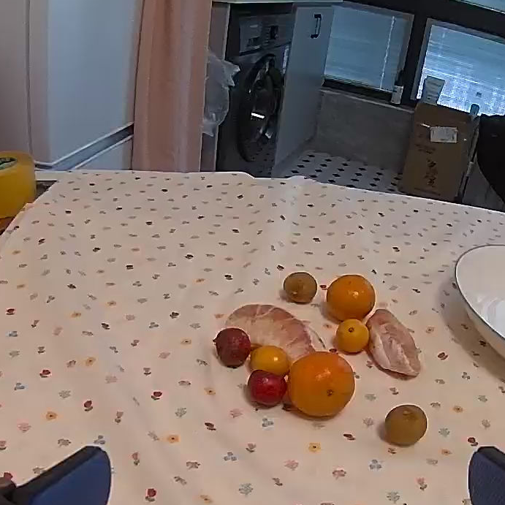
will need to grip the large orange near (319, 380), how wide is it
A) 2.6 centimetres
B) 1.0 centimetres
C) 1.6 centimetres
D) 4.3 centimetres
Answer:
D
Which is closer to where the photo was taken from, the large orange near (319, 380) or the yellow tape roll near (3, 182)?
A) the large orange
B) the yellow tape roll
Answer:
A
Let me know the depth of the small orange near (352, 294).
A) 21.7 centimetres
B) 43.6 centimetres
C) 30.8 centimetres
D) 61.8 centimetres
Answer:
B
